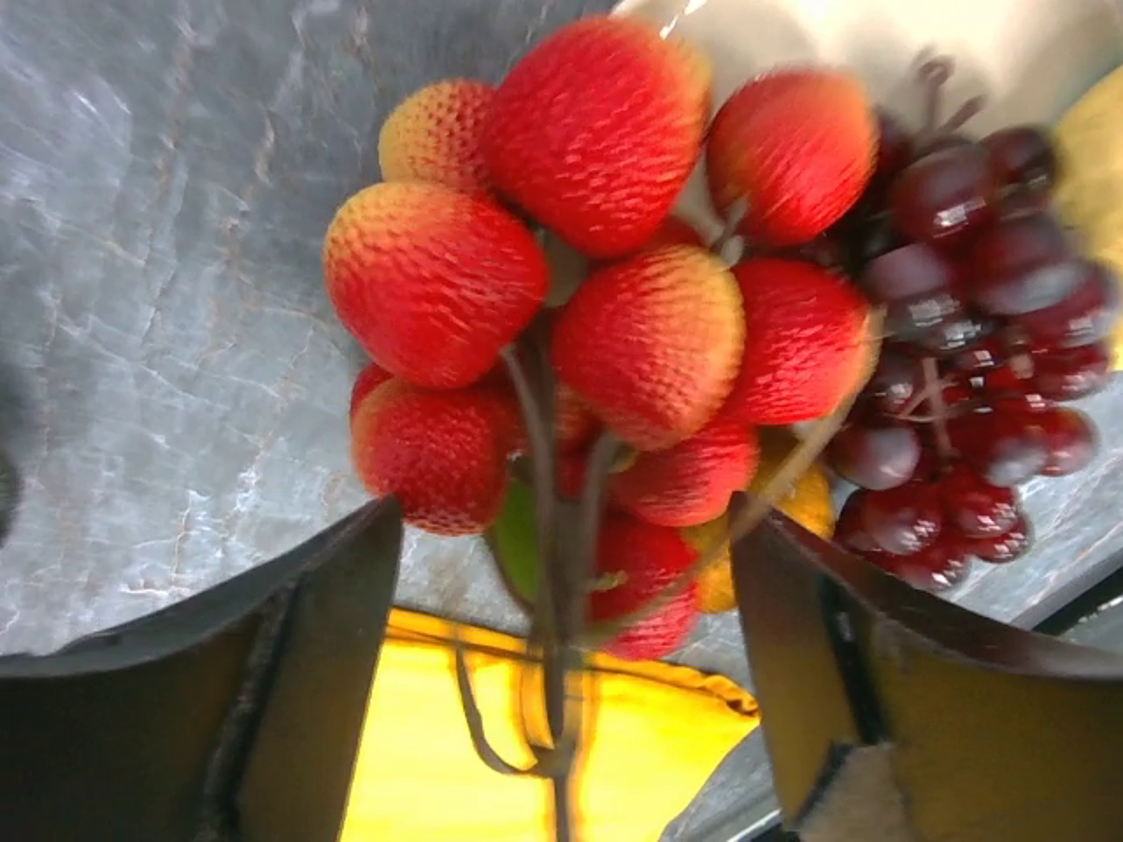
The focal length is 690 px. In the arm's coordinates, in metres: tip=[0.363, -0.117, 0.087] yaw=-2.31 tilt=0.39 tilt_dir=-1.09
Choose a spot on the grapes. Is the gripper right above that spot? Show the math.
Grapes: pixel (955, 349)
Going straight down, the gripper lands at: (563, 509)
Error right in the picture ≈ 0.100 m
Error up in the picture ≈ 0.022 m
Picture right, in the arm's axes = (cos(yaw), sin(yaw)) = (cos(-2.31), sin(-2.31)) = (-0.674, -0.739)
Picture up, in the arm's axes = (-sin(yaw), cos(yaw)) = (0.739, -0.674)
Move = error right × picture right + error up × picture up = 0.100 × (-0.674, -0.739) + 0.022 × (0.739, -0.674) = (-0.051, -0.089) m
New position = tip + move = (0.363, -0.117) + (-0.051, -0.089) = (0.312, -0.206) m
Distance to move = √((-0.051)² + (-0.089)²) = 0.103 m
Lined up (within 0.02 m)? 0.103 ≥ 0.02, so no
